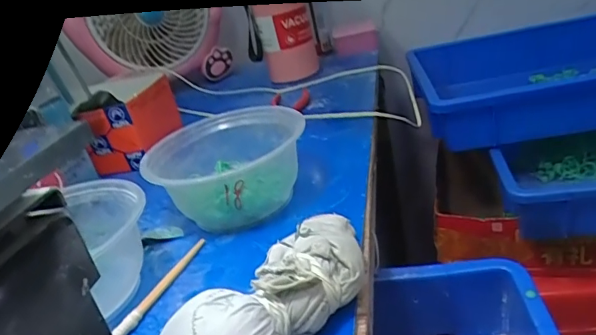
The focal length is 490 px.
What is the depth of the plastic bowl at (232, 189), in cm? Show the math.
Endpoints: (139, 172), (305, 120)
True size ≈ 14.9 cm
Apparent size = sqrt((305 - 139)^2 + (172 - 120)^2) = 174 px
Depth = focal length * true size / apparent size = 490 * 14.9 / 174 = 42.0 cm
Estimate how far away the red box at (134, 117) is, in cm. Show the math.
Endpoints: (86, 149), (180, 116)
True size ≈ 11.7 cm
Apparent size = sqrt((180 - 86)^2 + (149 - 116)^2) = 100 px
Depth = focal length * true size / apparent size = 490 * 11.7 / 100 = 57.3 cm
